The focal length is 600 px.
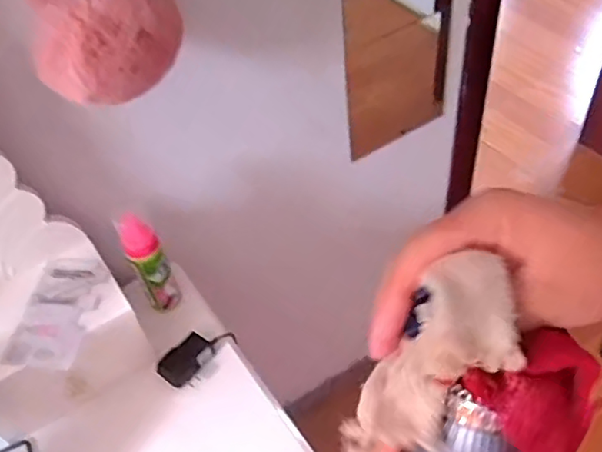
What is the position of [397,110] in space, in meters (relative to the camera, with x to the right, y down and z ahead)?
(0.287, -0.340, 1.772)

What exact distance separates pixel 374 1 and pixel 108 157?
1185 mm

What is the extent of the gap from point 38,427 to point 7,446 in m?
0.037

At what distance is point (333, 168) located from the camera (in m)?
0.947

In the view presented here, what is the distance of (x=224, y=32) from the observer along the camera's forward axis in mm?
751

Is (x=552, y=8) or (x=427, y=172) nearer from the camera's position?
(x=427, y=172)

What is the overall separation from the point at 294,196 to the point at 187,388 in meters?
0.355

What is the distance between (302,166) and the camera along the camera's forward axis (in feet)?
3.040

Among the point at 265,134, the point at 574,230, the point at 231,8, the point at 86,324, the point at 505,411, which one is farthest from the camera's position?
the point at 265,134

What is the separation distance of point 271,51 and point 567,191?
1.018 metres

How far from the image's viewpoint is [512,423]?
24.1cm

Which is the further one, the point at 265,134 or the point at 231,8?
the point at 265,134

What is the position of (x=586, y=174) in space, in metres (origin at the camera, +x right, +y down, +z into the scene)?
(0.718, -0.130, 1.481)

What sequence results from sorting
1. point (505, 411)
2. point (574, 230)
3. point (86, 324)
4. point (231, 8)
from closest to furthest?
point (505, 411) → point (574, 230) → point (86, 324) → point (231, 8)

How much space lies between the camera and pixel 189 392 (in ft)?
2.363

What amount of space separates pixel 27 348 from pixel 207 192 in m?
0.329

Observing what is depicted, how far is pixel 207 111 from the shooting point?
2.672 feet

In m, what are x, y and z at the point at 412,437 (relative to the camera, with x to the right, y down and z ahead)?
(0.049, 0.092, 0.253)

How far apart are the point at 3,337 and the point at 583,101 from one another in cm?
147.5

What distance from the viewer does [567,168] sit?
4.965ft

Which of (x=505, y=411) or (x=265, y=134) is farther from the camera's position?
(x=265, y=134)

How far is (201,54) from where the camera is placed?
765 millimetres

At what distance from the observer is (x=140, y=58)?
1.758ft
